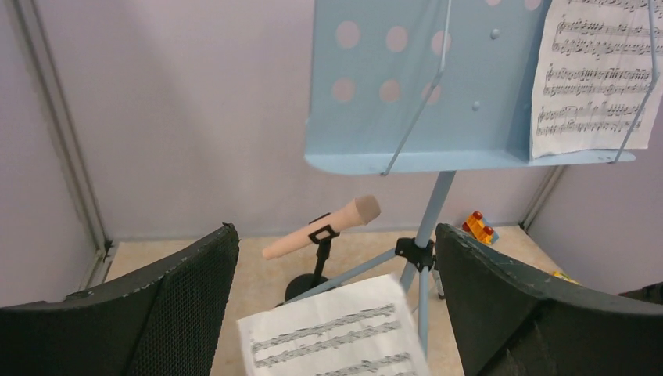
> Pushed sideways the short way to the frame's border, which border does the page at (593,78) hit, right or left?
right
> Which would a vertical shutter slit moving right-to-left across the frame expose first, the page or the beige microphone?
the page
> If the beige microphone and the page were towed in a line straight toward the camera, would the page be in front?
yes
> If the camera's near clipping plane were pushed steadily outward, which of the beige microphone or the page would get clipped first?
the page
